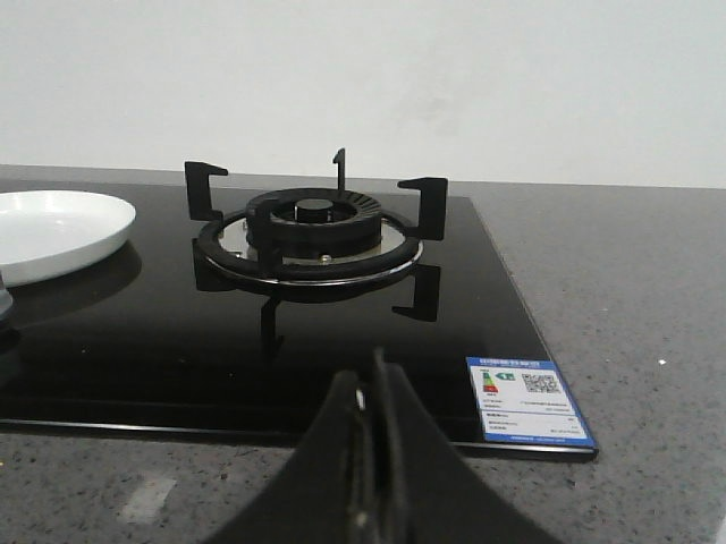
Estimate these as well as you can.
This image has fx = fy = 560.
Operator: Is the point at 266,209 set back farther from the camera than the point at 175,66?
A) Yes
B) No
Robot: B)
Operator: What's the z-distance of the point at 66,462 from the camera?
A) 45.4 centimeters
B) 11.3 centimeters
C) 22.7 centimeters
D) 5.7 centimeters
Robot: C)
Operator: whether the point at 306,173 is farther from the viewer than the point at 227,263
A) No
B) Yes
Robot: B)
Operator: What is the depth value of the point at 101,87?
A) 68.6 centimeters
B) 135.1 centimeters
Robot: A)
